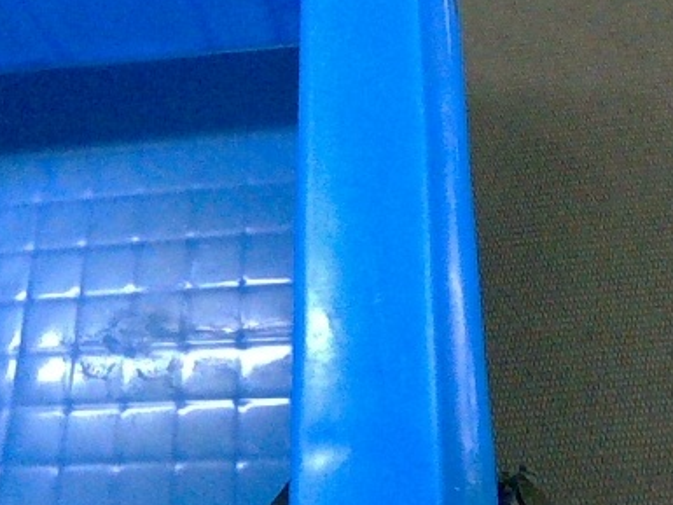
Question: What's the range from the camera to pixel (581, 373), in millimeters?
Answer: Approx. 225 mm.

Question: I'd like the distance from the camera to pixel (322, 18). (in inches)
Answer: Approx. 3.4 in.

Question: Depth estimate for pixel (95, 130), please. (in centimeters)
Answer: Approx. 28.3 cm.

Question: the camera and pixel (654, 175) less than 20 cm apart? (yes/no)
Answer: No.

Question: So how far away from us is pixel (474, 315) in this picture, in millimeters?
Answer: Approx. 86 mm.

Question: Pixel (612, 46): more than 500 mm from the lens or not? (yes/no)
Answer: No.

